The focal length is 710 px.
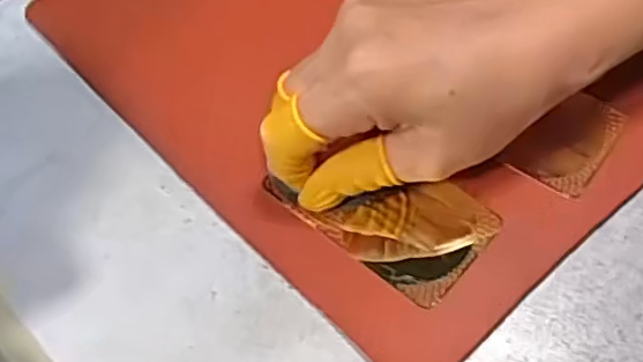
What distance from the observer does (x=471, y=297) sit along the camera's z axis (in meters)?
0.26

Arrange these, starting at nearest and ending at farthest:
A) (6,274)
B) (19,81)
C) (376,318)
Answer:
(376,318), (6,274), (19,81)

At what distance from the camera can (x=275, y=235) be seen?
0.28 metres

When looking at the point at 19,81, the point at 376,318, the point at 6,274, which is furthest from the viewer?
the point at 19,81

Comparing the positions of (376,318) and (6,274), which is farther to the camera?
(6,274)

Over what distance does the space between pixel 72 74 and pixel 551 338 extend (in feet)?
0.78

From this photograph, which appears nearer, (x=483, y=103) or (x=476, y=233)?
(x=483, y=103)

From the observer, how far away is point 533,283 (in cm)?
26.1

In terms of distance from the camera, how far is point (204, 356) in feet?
0.85

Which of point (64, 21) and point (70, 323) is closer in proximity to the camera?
point (70, 323)

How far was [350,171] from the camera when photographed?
0.26 meters

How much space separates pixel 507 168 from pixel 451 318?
6.7 cm

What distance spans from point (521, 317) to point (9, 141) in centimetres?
22.8

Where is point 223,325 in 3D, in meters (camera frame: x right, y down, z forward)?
(-0.036, 0.054, 0.267)

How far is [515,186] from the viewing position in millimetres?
277

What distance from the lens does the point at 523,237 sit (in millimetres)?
268

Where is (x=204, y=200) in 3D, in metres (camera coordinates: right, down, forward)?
(-0.047, 0.008, 0.295)

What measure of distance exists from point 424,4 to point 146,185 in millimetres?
137

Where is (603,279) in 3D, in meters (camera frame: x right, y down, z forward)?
(0.107, 0.037, 0.261)

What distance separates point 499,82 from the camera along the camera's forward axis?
0.23 m

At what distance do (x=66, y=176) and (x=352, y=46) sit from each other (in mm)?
146

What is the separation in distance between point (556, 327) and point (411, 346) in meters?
0.05

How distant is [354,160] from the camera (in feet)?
0.86
